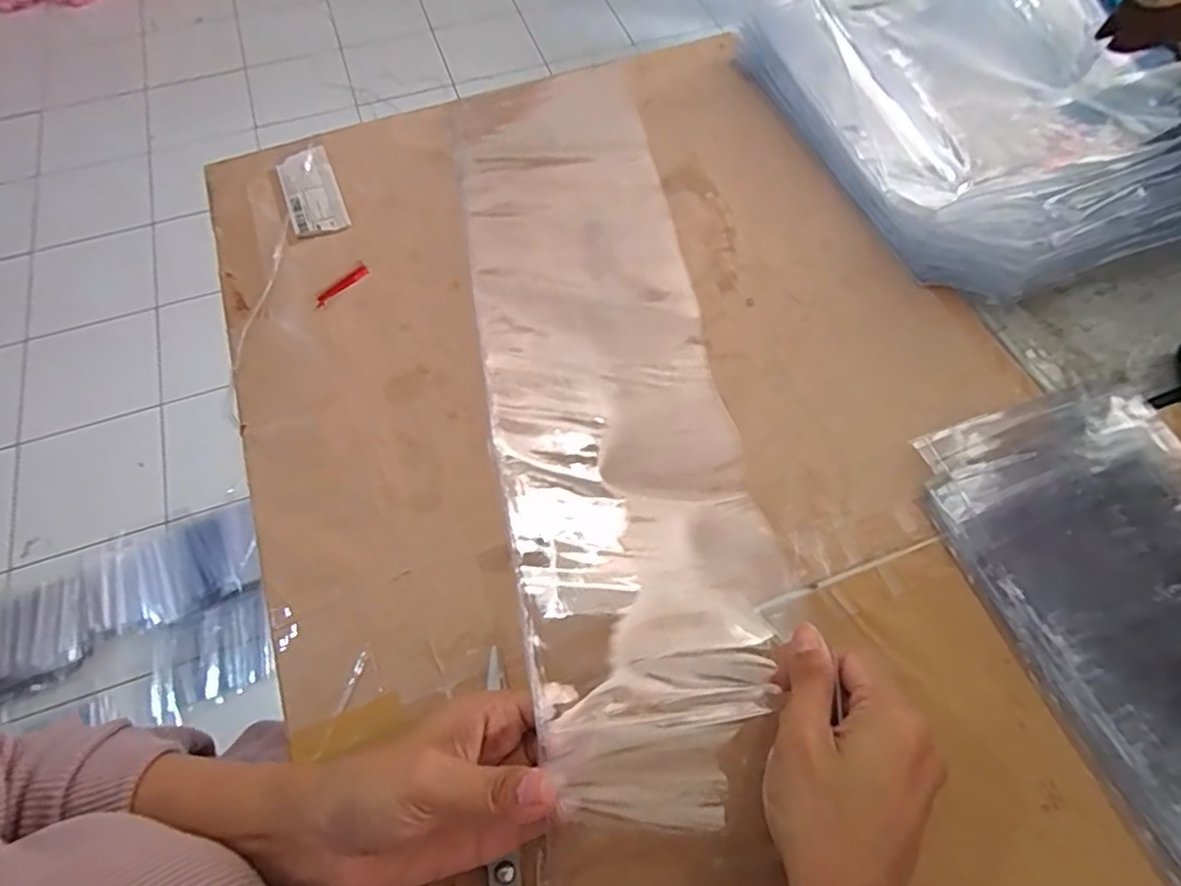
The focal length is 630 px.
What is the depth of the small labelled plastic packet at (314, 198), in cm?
48.5
